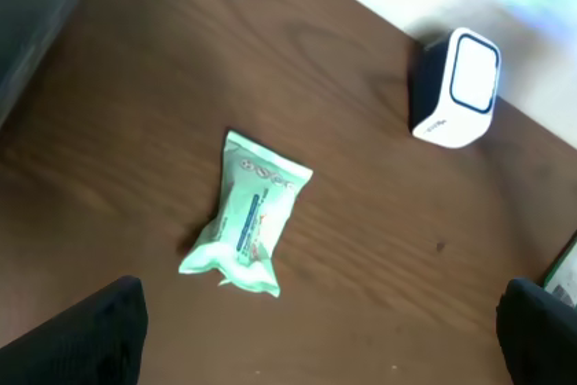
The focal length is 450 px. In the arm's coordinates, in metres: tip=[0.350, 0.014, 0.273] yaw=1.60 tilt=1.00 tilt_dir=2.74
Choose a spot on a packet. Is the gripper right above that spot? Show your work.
Packet: pixel (265, 179)
Going straight down, the gripper lands at: (97, 325)
Offset right in the image ≈ 0.108 m
Offset up in the image ≈ 0.119 m
Image right, in the arm's axes = (cos(yaw), sin(yaw)) = (cos(1.60), sin(1.60)) = (-0.029, 1.000)
Image up, in the arm's axes = (-sin(yaw), cos(yaw)) = (-1.000, -0.029)
Move = offset right · image right + offset up · image up = 0.108 · (-0.029, 1.000) + 0.119 · (-1.000, -0.029) = (-0.122, 0.105) m
Target = tip + move = (0.350, 0.014) + (-0.122, 0.105) = (0.228, 0.119) m
Distance to move = √((-0.122)² + 0.105²) = 0.161 m
Lined up (within 0.02 m)? 0.161 ≥ 0.02, so no
